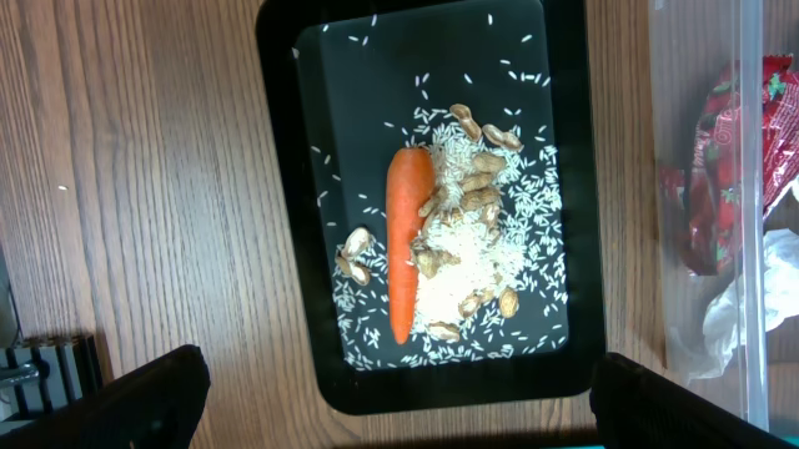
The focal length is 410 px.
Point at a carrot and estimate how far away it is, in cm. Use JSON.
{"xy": [412, 173], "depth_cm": 25.5}
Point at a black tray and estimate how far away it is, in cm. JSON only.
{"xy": [551, 374], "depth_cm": 29.5}
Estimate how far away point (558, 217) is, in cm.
27.9
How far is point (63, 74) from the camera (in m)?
0.284
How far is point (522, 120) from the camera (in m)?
0.270
